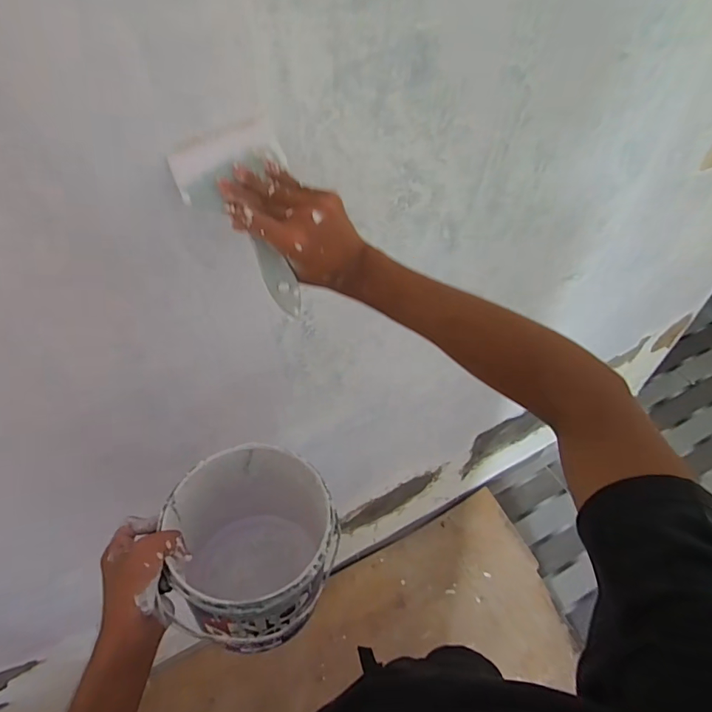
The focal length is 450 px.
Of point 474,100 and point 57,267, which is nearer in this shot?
point 57,267

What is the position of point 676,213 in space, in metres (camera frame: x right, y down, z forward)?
(0.709, -0.316, 0.993)

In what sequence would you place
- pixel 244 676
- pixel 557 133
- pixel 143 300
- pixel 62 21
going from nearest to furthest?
pixel 62 21 < pixel 143 300 < pixel 557 133 < pixel 244 676

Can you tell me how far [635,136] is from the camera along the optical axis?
28.82 inches

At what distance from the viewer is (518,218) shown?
73.4 centimetres

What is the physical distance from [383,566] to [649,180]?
143.2 centimetres

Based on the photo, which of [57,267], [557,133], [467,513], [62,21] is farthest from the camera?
[467,513]

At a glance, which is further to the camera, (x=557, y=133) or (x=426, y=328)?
(x=557, y=133)

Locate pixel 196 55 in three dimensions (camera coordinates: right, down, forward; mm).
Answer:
(-133, -251, 375)

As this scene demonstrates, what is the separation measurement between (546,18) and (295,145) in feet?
1.03

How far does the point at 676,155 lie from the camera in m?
0.82

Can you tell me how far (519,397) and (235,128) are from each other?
36.4 centimetres

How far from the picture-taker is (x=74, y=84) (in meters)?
0.35

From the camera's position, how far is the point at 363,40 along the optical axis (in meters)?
0.43

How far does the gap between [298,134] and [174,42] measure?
13.0 centimetres

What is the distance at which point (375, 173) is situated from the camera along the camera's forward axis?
0.54 m

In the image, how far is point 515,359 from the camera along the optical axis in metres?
0.40

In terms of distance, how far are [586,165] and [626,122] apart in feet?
0.26

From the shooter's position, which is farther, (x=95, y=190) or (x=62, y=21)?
(x=95, y=190)

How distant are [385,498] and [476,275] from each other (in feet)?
2.82

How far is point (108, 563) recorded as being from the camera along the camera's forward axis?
43.8cm

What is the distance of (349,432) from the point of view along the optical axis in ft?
3.08

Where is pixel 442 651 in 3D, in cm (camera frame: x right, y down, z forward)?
(12.6, 43.0, 65.3)
